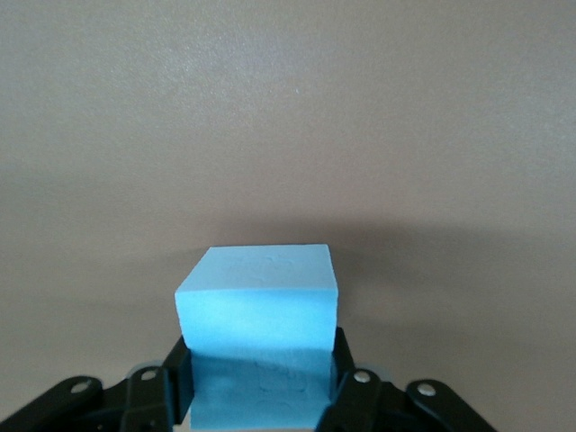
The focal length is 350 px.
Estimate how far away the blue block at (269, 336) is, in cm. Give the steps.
Real size ≈ 5.7 cm
Endpoints: (184, 338), (333, 336)
Size in the image = √((333 − 184)² + (338 − 336)²) = 149 px
Distance = focal length × real size ÷ size in the image = 350 × 5.7 ÷ 149 = 13.4 cm
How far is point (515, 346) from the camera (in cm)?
19.3
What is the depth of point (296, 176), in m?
0.177
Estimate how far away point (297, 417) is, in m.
0.139
